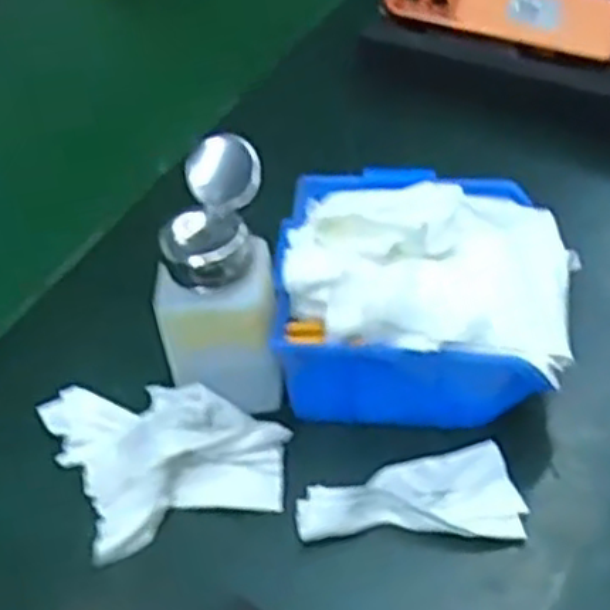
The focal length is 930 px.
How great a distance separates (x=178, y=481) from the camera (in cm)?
44.6

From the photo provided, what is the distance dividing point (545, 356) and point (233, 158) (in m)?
0.167

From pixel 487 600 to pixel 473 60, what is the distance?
1.242ft

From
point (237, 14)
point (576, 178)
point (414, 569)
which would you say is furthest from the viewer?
point (237, 14)

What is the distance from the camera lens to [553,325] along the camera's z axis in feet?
1.417

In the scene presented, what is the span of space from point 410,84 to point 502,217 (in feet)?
0.743

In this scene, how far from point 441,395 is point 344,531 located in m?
0.081

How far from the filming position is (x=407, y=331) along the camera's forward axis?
16.15 inches

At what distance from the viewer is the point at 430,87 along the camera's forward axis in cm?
65.7

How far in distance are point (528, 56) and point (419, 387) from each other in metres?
0.291

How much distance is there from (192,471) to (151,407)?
0.148 ft

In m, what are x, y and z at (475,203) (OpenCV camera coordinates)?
(0.086, -0.051, 0.472)

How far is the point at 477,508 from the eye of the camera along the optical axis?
42.4 cm

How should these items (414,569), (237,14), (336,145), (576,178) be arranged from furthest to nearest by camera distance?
(237,14) > (336,145) > (576,178) > (414,569)

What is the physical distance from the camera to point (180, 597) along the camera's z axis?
0.408 meters

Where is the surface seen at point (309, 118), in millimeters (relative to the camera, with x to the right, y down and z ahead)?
(4, -134, 687)

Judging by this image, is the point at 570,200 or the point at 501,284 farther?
the point at 570,200

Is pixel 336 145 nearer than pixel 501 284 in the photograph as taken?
No

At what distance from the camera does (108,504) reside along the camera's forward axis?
1.452 ft

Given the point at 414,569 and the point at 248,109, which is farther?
the point at 248,109

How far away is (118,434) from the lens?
461mm

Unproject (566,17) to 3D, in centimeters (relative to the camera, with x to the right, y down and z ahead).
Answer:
(17.9, -19.6, 64.4)

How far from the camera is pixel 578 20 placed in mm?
644
